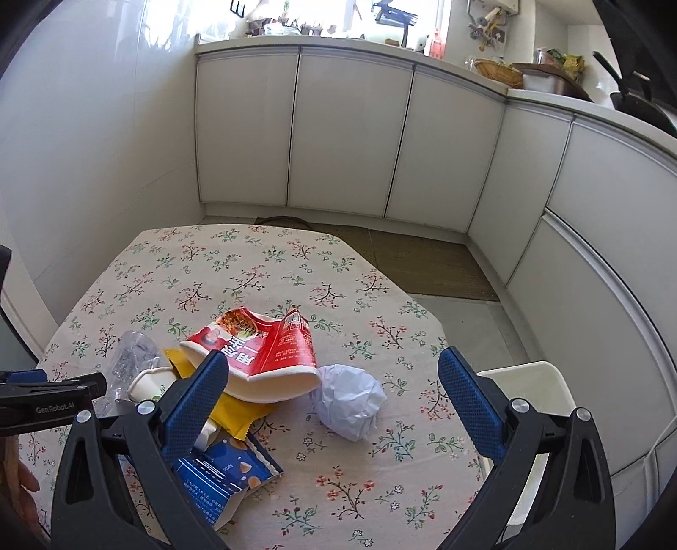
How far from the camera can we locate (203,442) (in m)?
0.17

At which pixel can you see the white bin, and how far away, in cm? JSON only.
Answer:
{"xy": [538, 376], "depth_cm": 31.7}

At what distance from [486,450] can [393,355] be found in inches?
10.46

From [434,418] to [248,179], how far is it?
1010 mm

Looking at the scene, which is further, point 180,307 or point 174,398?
point 180,307

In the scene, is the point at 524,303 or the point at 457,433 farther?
the point at 524,303

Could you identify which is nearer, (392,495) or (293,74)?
(392,495)

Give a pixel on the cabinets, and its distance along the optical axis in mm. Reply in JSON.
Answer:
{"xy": [346, 139], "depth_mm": 855}

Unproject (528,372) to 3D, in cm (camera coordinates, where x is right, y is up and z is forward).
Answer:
(31.1, -14.7, 31.2)

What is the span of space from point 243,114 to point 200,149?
0.23 metres

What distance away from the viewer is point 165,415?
6.1cm

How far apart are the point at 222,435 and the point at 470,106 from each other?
3.770ft

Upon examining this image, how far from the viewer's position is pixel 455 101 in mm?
723

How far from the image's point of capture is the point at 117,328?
27.9 centimetres

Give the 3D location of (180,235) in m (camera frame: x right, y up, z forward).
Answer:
(-0.312, 0.092, 0.461)

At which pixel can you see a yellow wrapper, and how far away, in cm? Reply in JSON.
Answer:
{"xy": [235, 416], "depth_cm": 20.6}

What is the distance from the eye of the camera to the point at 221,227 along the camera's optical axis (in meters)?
0.48

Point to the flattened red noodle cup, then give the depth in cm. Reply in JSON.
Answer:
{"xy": [262, 351], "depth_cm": 25.0}

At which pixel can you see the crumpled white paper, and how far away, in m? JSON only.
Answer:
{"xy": [348, 400], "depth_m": 0.208}

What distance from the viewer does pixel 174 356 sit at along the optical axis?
233 millimetres

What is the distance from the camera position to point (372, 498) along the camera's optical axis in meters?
0.18

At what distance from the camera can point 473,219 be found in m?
1.03

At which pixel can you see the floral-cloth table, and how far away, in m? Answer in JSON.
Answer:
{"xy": [237, 270], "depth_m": 0.400}
